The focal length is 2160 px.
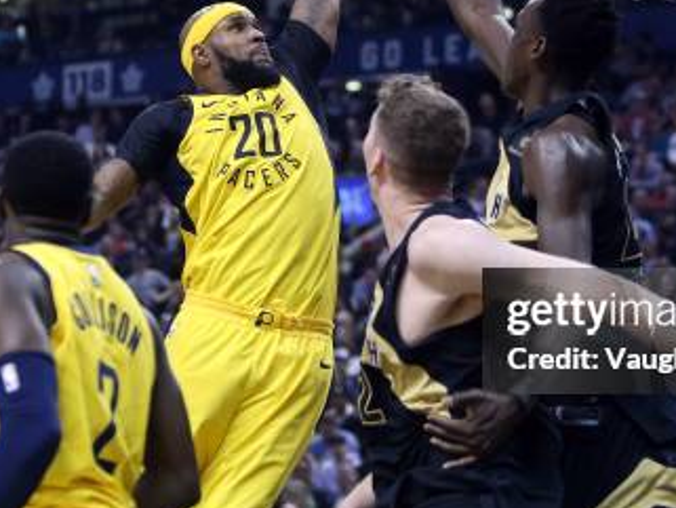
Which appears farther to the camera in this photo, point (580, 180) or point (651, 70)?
point (651, 70)

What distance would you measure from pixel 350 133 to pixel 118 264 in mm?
3643

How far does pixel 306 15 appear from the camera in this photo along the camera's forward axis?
7.13 meters

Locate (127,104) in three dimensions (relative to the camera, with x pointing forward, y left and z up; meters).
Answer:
(27.58, 2.69, 1.91)

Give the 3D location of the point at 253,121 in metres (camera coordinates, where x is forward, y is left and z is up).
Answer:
(6.71, 0.26, 0.41)

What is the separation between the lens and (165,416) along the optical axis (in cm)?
498

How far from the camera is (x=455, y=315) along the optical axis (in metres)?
5.08

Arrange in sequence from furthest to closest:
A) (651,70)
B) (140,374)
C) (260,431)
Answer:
(651,70) > (260,431) > (140,374)

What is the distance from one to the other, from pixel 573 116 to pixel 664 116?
16620 mm

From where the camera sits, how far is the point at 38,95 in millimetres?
28420

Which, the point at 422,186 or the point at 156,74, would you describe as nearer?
the point at 422,186

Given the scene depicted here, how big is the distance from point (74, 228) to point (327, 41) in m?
2.45

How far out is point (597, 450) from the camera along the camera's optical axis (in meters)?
5.44

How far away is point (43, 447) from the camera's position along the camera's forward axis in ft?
14.5

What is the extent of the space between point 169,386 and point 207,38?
207 cm

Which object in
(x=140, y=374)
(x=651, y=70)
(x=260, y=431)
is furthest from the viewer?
(x=651, y=70)

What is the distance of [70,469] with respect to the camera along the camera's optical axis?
15.3 feet

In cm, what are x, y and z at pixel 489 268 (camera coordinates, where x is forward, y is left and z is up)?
(489, -34, -3)

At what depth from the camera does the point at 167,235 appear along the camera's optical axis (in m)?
22.2

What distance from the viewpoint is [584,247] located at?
16.7ft

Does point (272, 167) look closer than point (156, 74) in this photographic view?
Yes

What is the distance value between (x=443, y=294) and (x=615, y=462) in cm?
76

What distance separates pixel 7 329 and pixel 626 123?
58.9ft
